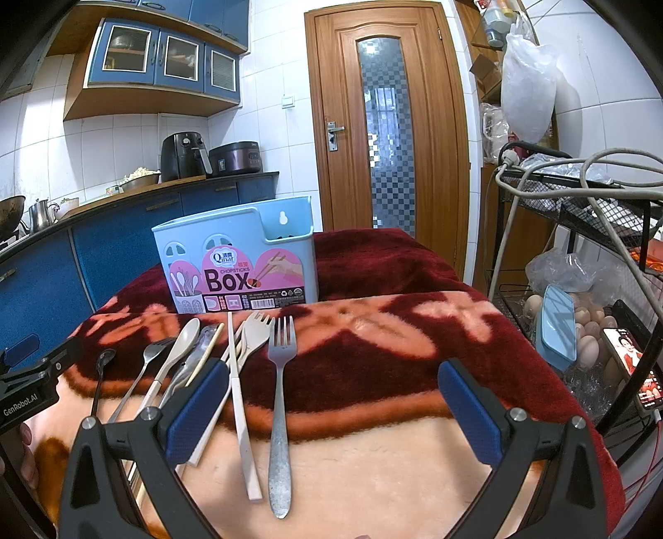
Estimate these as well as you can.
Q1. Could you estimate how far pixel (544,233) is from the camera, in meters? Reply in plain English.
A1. The range from the camera to pixel (544,233) is 0.528 m.

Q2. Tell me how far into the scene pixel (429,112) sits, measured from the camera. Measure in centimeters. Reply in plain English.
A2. The distance from the camera to pixel (429,112) is 106.3 cm.

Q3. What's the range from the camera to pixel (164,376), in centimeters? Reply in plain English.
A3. Relative to the camera, pixel (164,376) sits at a depth of 16.0 cm.

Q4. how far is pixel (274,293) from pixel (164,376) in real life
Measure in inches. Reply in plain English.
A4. The Euclidean distance from pixel (164,376) to pixel (274,293) measures 5.7 in.

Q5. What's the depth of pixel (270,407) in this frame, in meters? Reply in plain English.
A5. In this image, the depth of pixel (270,407) is roughly 0.146 m.

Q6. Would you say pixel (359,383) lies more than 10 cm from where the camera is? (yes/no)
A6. yes

